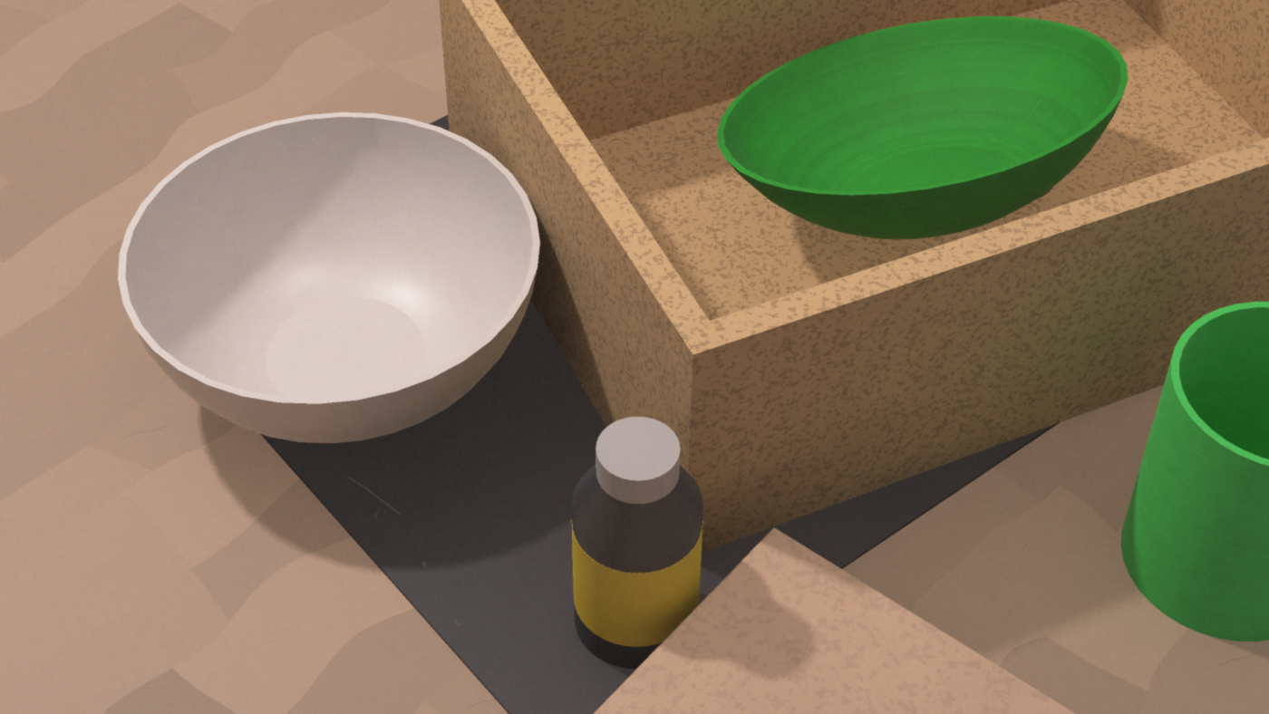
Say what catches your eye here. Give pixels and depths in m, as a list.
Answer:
- bowl (331, 274): 0.922 m

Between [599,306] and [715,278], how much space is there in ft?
0.379

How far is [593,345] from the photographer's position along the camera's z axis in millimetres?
851

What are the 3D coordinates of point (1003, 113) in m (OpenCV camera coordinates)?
(0.172, -0.113, 0.952)

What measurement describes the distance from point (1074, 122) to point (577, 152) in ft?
0.800

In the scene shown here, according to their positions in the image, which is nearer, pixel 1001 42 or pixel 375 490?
pixel 375 490

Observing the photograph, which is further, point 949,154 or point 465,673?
point 949,154

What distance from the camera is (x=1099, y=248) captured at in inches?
31.41

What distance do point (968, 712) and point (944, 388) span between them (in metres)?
0.143

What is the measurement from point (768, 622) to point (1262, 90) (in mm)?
408

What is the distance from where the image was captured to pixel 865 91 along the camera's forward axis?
3.202 feet

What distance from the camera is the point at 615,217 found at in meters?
0.784

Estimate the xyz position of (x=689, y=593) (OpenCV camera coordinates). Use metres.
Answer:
(0.021, 0.089, 0.767)

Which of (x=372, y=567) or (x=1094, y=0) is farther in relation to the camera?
(x=1094, y=0)

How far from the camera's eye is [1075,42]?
0.929 metres

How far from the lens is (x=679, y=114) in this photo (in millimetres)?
1006

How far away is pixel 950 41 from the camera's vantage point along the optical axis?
38.28 inches

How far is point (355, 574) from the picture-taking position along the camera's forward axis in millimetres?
818
